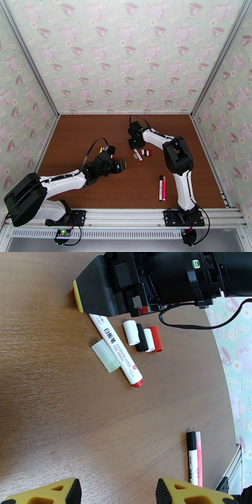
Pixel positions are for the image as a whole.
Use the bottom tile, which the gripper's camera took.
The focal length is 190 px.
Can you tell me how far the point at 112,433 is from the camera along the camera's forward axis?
0.20m

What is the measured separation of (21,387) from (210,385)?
410mm

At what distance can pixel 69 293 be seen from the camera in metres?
0.20

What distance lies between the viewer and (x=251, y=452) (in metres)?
0.54

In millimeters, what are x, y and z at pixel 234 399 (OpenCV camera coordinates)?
(378, 69, 593)

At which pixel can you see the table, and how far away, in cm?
(38, 404), 15.3 cm

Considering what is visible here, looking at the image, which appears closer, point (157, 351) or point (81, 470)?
point (81, 470)

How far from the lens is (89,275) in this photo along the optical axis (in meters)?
0.16

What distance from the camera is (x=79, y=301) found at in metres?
0.18

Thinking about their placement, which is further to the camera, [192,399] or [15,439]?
[192,399]

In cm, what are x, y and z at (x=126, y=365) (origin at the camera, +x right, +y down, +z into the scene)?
(0.0, -1.4, 22.6)

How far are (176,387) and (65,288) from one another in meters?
0.22

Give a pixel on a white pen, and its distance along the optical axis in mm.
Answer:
[118,351], 220 mm

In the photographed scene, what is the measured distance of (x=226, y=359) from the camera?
0.61m

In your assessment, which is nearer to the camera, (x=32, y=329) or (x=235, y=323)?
(x=32, y=329)

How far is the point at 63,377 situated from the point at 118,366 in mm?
64

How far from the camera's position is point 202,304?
0.14m

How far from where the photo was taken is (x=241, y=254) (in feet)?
0.33

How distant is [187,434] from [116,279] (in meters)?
0.26
